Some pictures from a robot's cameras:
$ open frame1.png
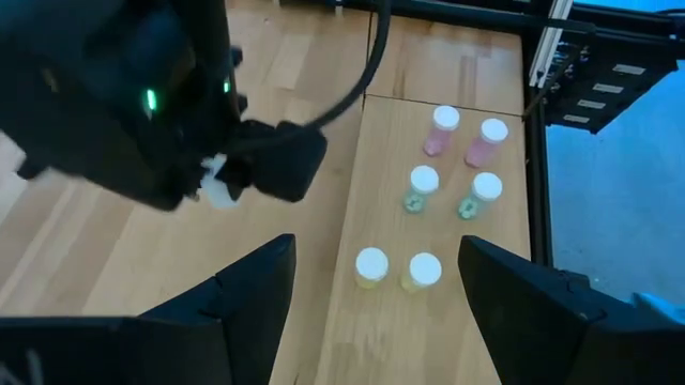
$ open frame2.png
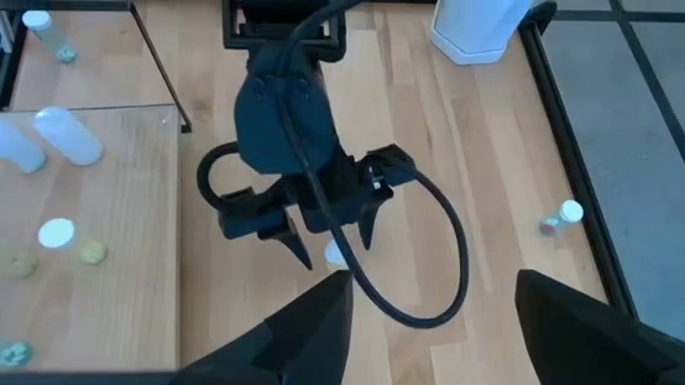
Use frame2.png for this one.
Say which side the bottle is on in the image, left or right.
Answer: left
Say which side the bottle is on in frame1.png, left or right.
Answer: right
